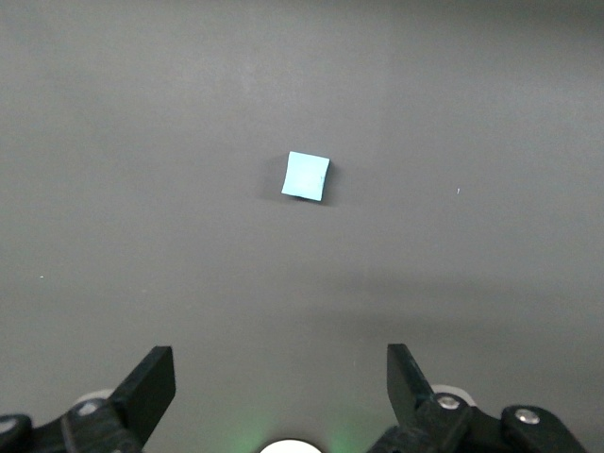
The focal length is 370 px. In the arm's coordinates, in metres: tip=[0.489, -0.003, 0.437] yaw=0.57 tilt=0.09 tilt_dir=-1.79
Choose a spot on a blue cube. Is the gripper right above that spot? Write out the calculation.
Blue cube: at (306, 176)
Spot straight below the gripper: (316, 227)
Error right in the image ≈ -0.011 m
Error up in the image ≈ 0.084 m
Image right, in the arm's axes = (cos(yaw), sin(yaw)) = (cos(0.57), sin(0.57)) = (0.842, 0.540)
Image up, in the arm's axes = (-sin(yaw), cos(yaw)) = (-0.540, 0.842)
Move = error right · image right + error up · image up = -0.011 · (0.842, 0.540) + 0.084 · (-0.540, 0.842) = (-0.055, 0.065) m
Target = tip + move = (0.489, -0.003) + (-0.055, 0.065) = (0.434, 0.062) m
Length of the move = √((-0.055)² + 0.065²) = 0.085 m
Lined up (within 0.02 m)? 0.085 ≥ 0.02, so no
